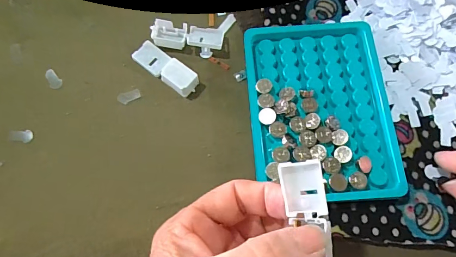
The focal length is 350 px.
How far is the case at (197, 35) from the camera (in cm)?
27.2
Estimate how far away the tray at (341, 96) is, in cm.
24.6
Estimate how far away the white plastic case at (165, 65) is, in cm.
26.3
